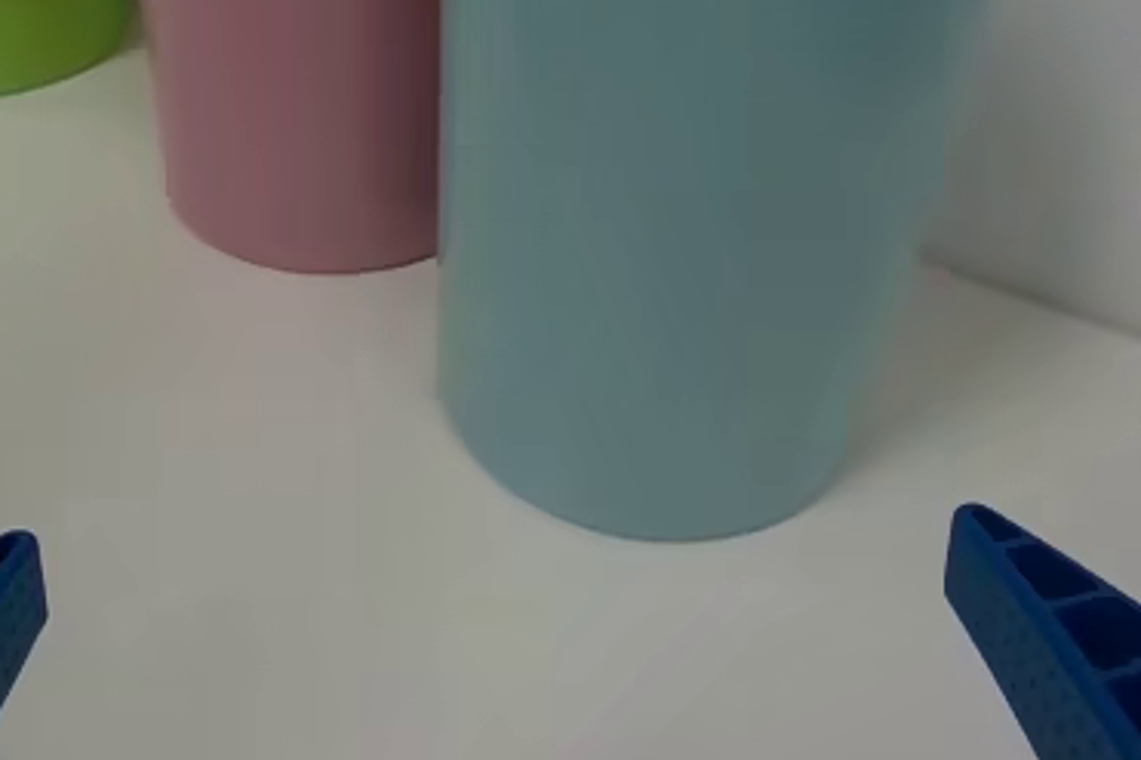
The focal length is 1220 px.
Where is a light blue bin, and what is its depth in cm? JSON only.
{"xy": [708, 41], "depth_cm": 28.3}
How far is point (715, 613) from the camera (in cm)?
35.8
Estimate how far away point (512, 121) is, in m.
0.32
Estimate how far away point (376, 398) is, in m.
0.43
